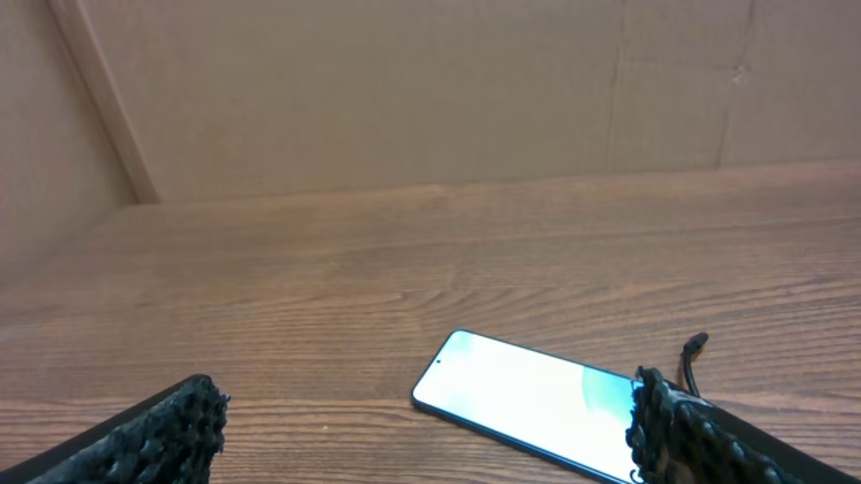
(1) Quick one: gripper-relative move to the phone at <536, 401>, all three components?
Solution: 6.8 centimetres to the right, 14.3 centimetres down and 13.7 centimetres forward
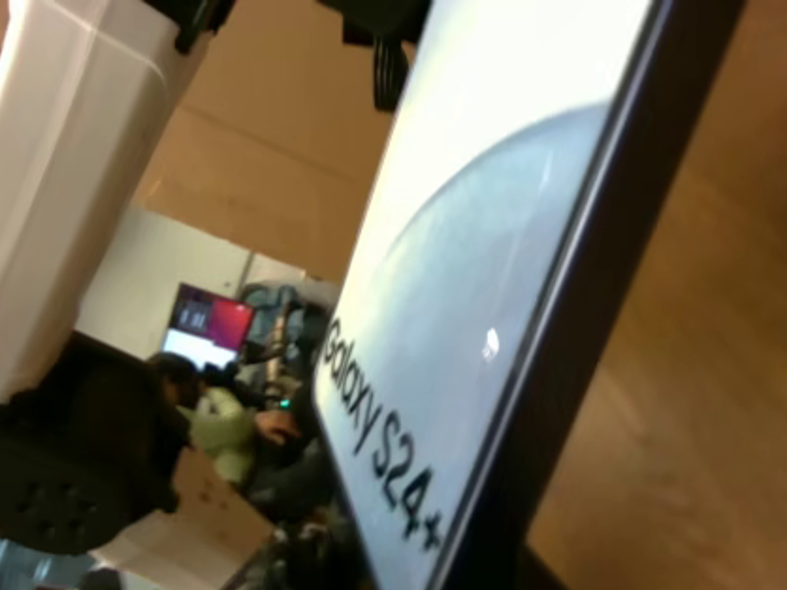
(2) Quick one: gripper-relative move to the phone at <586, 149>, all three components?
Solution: 1.6 centimetres to the right, 6.4 centimetres up and 1.6 centimetres back
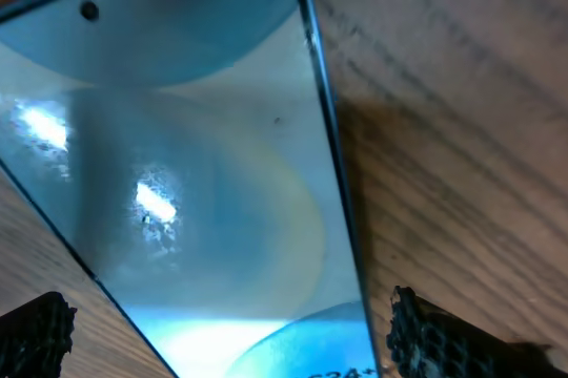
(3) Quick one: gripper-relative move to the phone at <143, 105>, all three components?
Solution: 1.8 centimetres to the left, 5.6 centimetres up and 0.3 centimetres forward
